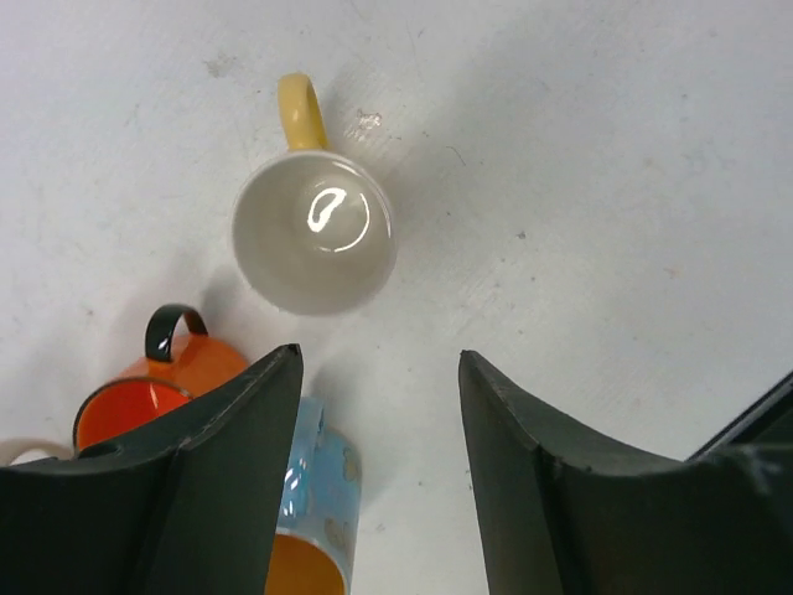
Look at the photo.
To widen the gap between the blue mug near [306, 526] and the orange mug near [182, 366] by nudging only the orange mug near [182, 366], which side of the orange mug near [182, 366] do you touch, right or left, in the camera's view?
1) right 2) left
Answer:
1
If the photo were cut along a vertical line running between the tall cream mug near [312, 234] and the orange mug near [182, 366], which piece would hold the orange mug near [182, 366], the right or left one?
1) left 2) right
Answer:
1
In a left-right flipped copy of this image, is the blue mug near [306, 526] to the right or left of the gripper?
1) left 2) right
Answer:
2
